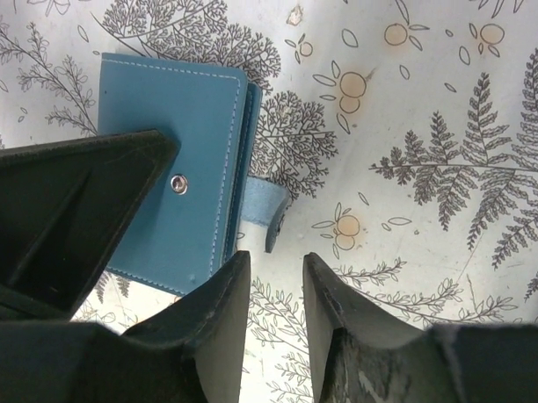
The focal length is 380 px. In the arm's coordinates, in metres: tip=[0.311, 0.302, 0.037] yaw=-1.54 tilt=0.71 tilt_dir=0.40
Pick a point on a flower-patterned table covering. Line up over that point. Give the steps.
Flower-patterned table covering: pixel (454, 110)
Spot straight below the gripper: (296, 239)
Gap right in the image ≈ 0.063 m
Gap up in the image ≈ 0.057 m
Image right, in the arm's axes = (cos(yaw), sin(yaw)) = (cos(-1.54), sin(-1.54)) = (0.031, -1.000)
Image up, in the arm's axes = (-sin(yaw), cos(yaw)) = (1.000, 0.031)
Move = gap right × image right + gap up × image up = 0.063 × (0.031, -1.000) + 0.057 × (1.000, 0.031) = (0.059, -0.061) m
Goal = tip + move = (0.311, 0.302) + (0.059, -0.061) = (0.370, 0.241) m
Distance to move = √(0.059² + (-0.061)²) = 0.085 m
Lined up before the move (within 0.02 m)? 0.085 ≥ 0.02, so no
